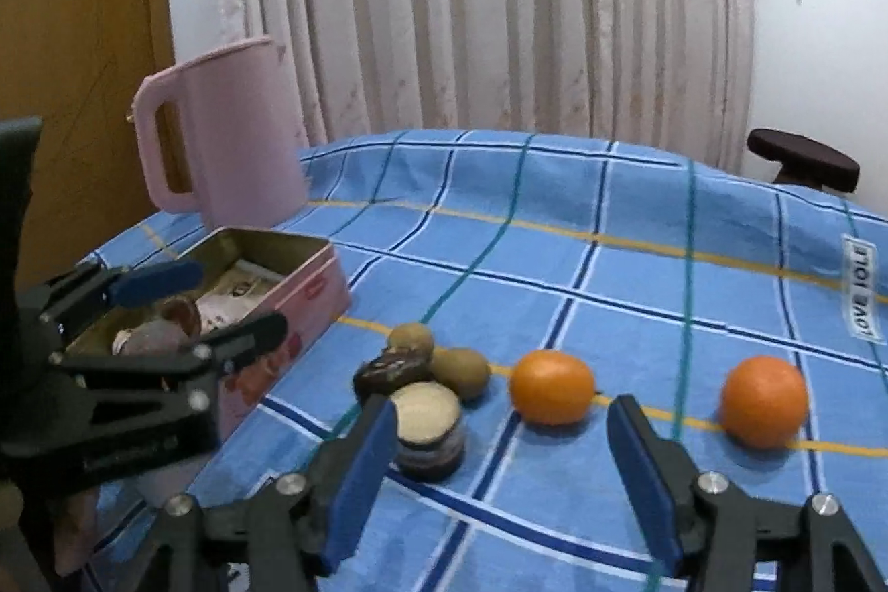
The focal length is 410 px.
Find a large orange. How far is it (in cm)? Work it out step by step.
Position in the image: (550, 386)
Edge pixels: (510, 377), (593, 398)
Apparent size = √((593 − 510)² + (398 − 377)²) = 86 px
Physical size ≈ 3.8 cm
Depth = focal length × physical size ÷ apparent size = 410 × 3.8 ÷ 86 = 18.1 cm
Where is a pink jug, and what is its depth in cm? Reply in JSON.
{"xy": [241, 126], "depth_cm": 33.7}
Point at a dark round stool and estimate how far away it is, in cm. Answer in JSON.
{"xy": [807, 162], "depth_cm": 138.0}
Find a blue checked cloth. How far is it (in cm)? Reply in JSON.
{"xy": [505, 586], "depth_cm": 12.2}
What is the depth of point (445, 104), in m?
1.107
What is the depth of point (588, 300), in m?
0.261
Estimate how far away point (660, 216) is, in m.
0.306
